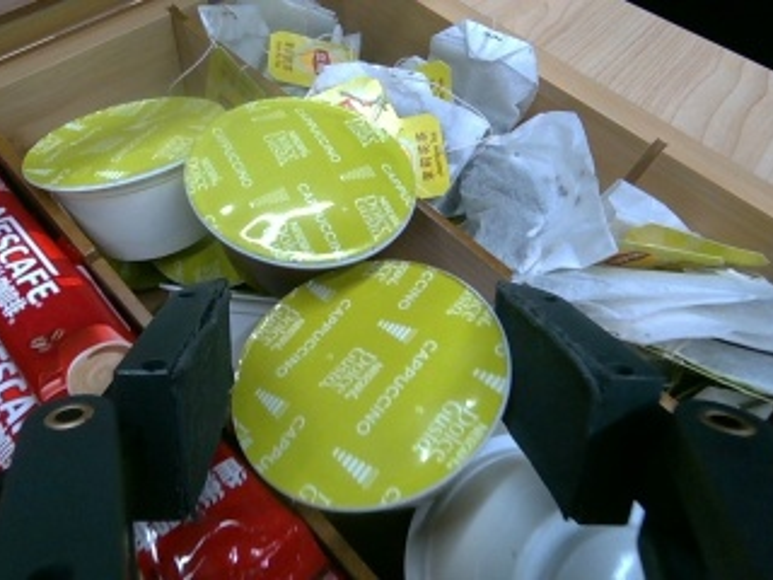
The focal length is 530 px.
Find the distance between the yellow-green Cappuccino foil at (x=370, y=395) and the camera.
A. 8.1 centimeters B. 4.2 centimeters
A
Teleop here, how wide is the yellow-green Cappuccino foil at (x=370, y=395) so I can set the jaws?
A. 4.5 centimeters B. 6.5 centimeters
A
